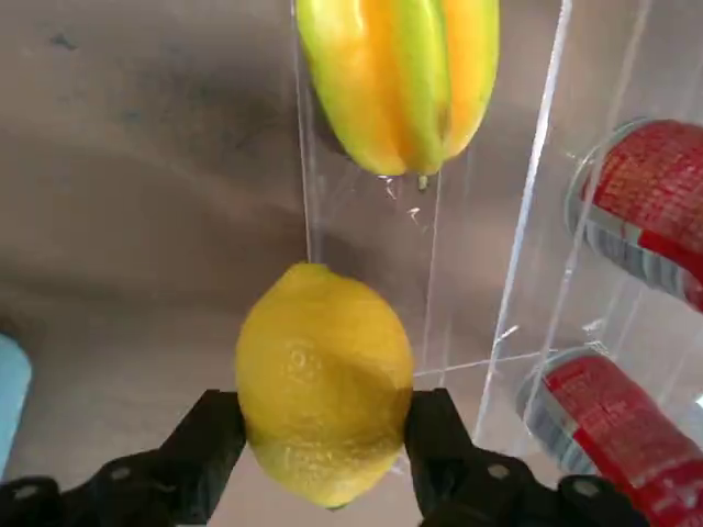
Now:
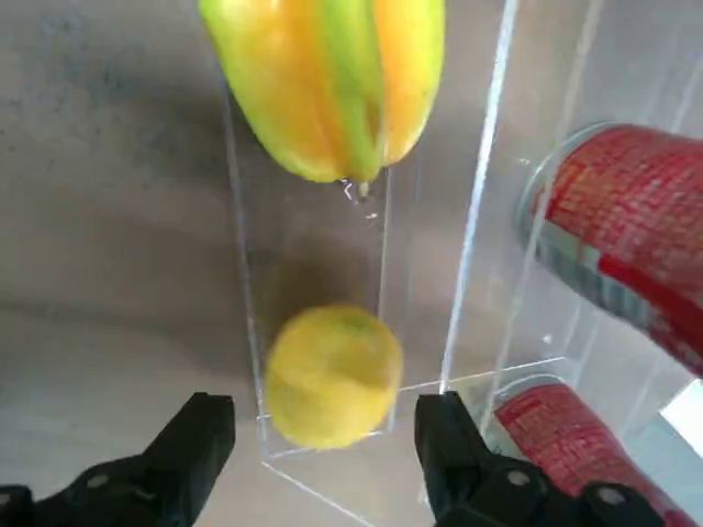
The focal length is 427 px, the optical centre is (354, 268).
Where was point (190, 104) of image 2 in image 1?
[271, 110]
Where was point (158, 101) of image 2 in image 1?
[244, 108]
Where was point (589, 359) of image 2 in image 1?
[624, 344]
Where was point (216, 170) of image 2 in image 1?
[290, 167]
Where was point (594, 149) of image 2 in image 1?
[635, 142]
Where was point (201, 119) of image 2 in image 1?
[279, 122]
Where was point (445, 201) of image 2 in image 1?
[490, 192]
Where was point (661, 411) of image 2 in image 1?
[698, 397]
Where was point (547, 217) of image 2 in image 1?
[593, 202]
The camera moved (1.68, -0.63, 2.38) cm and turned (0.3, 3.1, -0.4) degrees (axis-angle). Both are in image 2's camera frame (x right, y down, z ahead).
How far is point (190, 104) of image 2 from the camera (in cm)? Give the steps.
In image 1: (271, 110)
Lens distortion: small
Corrected for the turn = (271, 110) rotated by (-0.3, -3.1, 0.4) degrees = (248, 110)
Parallax in x = 248 - 190 = 58 px
Pixels from centre = 248 - 354 = -106 px
Depth = (focal length * move right - pixels from centre * move ahead) / parallax = (427 * 1.68 - (-106) * 2.38) / 58 = (717.36 - (-252.28)) / 58 = 969.64 / 58 = 16.7 cm
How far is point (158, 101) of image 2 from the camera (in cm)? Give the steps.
In image 1: (244, 108)
Lens distortion: small
Corrected for the turn = (244, 108) rotated by (-0.3, -3.1, 0.4) degrees = (220, 107)
Parallax in x = 220 - 158 = 62 px
Pixels from centre = 220 - 354 = -134 px
Depth = (focal length * move right - pixels from centre * move ahead) / parallax = (427 * 1.68 - (-134) * 2.38) / 62 = (717.36 - (-318.92)) / 62 = 1036.28 / 62 = 16.7 cm
